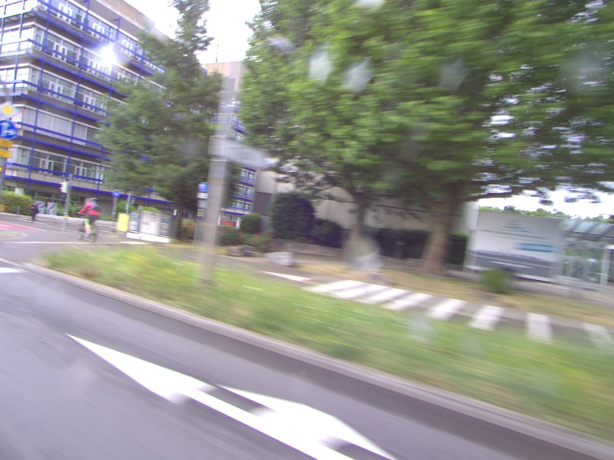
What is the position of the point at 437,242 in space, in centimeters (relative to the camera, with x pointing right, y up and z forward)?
(487, -44, 1416)

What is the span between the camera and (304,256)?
1839 cm

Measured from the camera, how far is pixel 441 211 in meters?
14.1

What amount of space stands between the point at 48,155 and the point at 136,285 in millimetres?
40457

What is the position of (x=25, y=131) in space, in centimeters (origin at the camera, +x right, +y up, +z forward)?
(-2767, 935, 3714)

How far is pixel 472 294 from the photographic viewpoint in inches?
431

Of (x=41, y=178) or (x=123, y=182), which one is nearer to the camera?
(x=123, y=182)

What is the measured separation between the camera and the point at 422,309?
24.0 feet

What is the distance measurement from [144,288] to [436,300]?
698 centimetres

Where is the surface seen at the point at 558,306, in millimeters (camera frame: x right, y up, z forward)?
(6809, -2011, 10305)

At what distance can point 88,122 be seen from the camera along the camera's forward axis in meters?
42.4

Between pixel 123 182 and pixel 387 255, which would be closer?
pixel 123 182

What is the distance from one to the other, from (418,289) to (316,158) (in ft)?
20.5

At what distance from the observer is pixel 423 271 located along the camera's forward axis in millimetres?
14330

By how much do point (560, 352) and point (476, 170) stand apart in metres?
7.44

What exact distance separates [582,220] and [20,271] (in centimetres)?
3006

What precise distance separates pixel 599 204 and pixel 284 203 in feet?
46.4

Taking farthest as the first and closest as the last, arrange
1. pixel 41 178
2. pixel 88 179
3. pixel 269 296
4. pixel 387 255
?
1. pixel 88 179
2. pixel 41 178
3. pixel 387 255
4. pixel 269 296

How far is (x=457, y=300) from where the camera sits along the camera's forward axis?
10.0 m

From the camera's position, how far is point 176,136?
19.2 meters

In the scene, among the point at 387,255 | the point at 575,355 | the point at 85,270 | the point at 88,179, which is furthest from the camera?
the point at 88,179

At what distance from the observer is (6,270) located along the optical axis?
810cm
